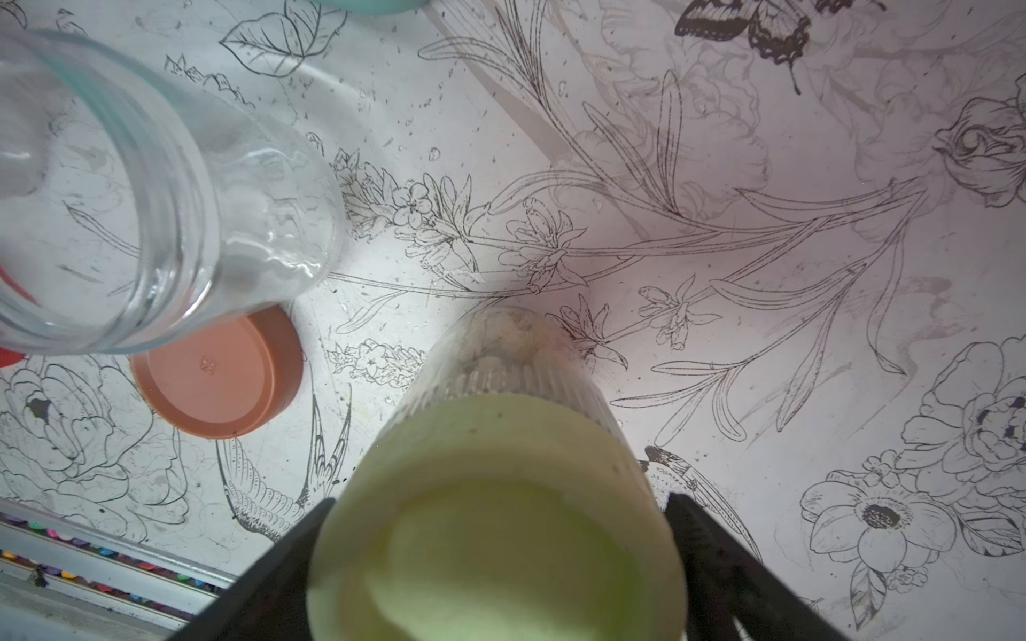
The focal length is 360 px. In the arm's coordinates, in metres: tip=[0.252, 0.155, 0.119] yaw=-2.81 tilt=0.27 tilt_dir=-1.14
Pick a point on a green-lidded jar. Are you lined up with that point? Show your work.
Green-lidded jar: at (497, 530)
Going straight down, the gripper lands at: (506, 520)
Gap right in the image ≈ -0.001 m
Gap up in the image ≈ 0.015 m (measured parallel to the ground, though from here the point appears below the landing spot)
Image right, in the arm's axes = (cos(yaw), sin(yaw)) = (cos(-2.81), sin(-2.81)) = (-0.946, -0.326)
Image up, in the arm's axes = (-sin(yaw), cos(yaw)) = (0.326, -0.946)
Move = gap right × image right + gap up × image up = -0.001 × (-0.946, -0.326) + 0.015 × (0.326, -0.946) = (0.006, -0.014) m
New position = tip + move = (0.252, 0.155) + (0.006, -0.014) = (0.258, 0.141) m
Distance to move = √(0.006² + (-0.014)²) = 0.015 m
Lined up (within 0.02 m)? 0.015 < 0.02, so yes
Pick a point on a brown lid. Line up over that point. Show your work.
Brown lid: at (219, 381)
Going straight down, the gripper lands at: (506, 520)
Gap right in the image ≈ -0.159 m
Gap up in the image ≈ -0.003 m
Image right, in the arm's axes = (cos(yaw), sin(yaw)) = (cos(-2.81), sin(-2.81)) = (-0.946, -0.326)
Image up, in the arm's axes = (-sin(yaw), cos(yaw)) = (0.326, -0.946)
Move = gap right × image right + gap up × image up = -0.159 × (-0.946, -0.326) + (-0.003) × (0.326, -0.946) = (0.149, 0.055) m
New position = tip + move = (0.252, 0.155) + (0.149, 0.055) = (0.401, 0.210) m
Distance to move = √(0.149² + 0.055²) = 0.159 m
Already lined up (within 0.02 m)? 0.159 ≥ 0.02, so no
